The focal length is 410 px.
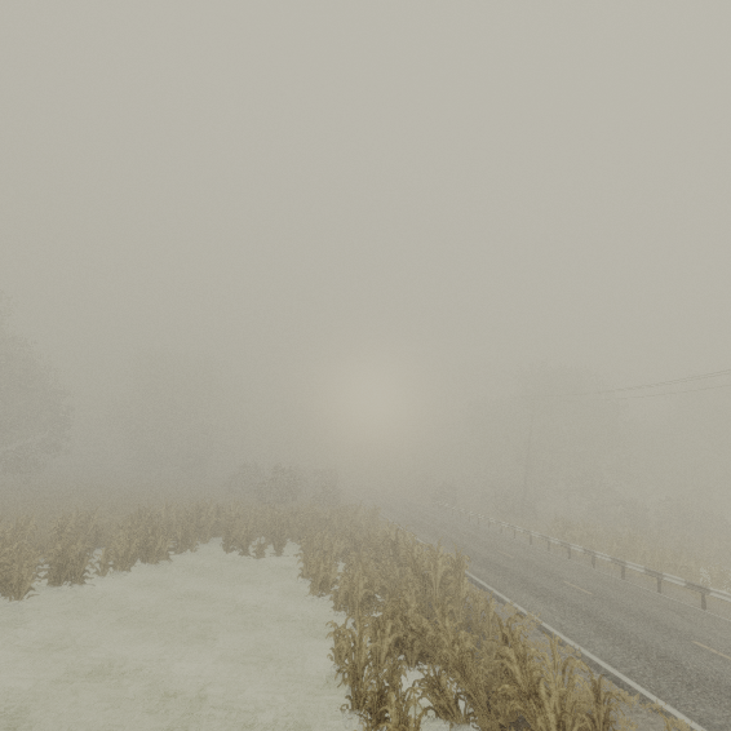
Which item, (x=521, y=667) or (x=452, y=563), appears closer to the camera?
(x=521, y=667)

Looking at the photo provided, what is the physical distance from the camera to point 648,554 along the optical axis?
61.7 feet

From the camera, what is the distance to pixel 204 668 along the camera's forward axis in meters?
10.4

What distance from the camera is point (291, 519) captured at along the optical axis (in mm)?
23727

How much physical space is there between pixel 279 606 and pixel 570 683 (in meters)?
11.1

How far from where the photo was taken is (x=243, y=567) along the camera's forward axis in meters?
19.4

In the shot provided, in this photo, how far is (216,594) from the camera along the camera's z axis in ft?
51.9

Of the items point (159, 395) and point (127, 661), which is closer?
point (127, 661)

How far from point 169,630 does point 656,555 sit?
20.7m

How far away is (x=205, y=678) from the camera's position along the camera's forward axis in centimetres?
993

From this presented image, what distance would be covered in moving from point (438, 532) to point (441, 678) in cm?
2031

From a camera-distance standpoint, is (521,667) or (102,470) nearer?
(521,667)

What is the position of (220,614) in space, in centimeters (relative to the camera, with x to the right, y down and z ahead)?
(-488, 847, 1395)

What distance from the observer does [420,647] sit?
983 centimetres

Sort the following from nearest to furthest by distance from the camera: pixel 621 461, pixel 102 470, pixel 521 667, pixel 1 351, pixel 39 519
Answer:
pixel 521 667 < pixel 39 519 < pixel 1 351 < pixel 621 461 < pixel 102 470

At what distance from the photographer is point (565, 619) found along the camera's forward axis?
493 inches

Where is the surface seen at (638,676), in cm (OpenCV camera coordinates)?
(636, 725, 919)

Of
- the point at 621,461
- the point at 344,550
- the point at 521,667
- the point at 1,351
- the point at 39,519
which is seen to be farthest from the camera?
the point at 621,461
